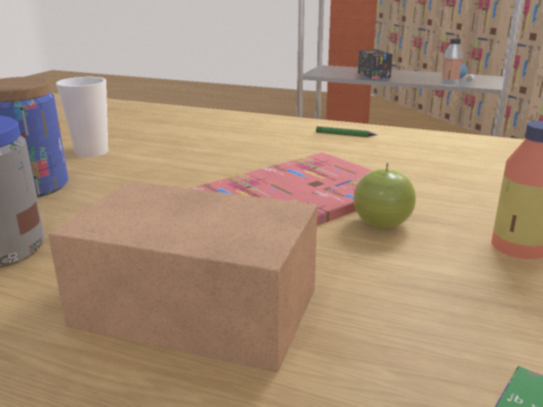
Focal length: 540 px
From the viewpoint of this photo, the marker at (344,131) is 92 cm away.
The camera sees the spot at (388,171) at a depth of 58 cm.
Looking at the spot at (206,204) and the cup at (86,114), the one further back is the cup at (86,114).
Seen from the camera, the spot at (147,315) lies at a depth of 41 cm.
